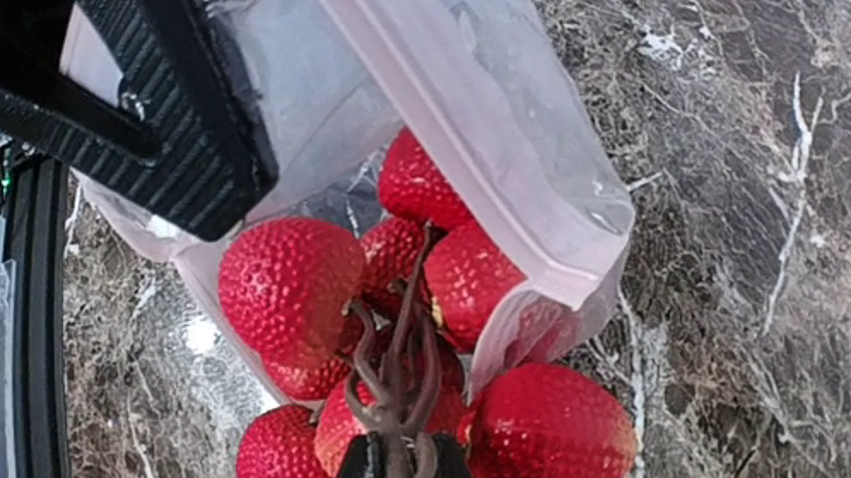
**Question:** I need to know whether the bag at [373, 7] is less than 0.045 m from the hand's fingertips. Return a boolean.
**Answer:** False

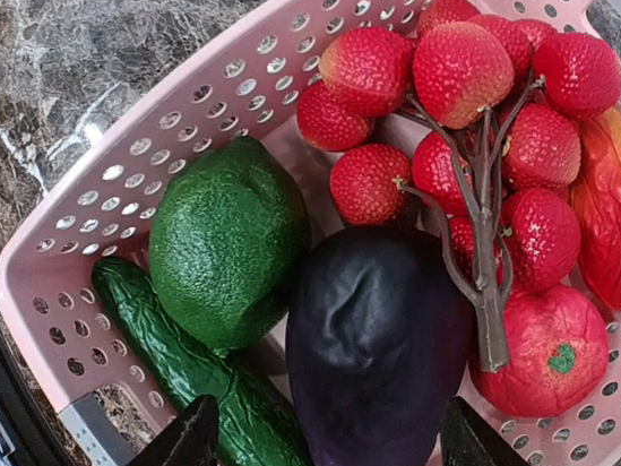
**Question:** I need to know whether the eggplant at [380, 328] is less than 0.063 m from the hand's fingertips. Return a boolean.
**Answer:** True

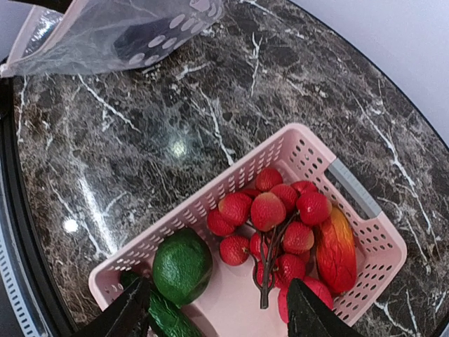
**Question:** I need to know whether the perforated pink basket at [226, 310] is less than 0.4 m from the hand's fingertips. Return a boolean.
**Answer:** True

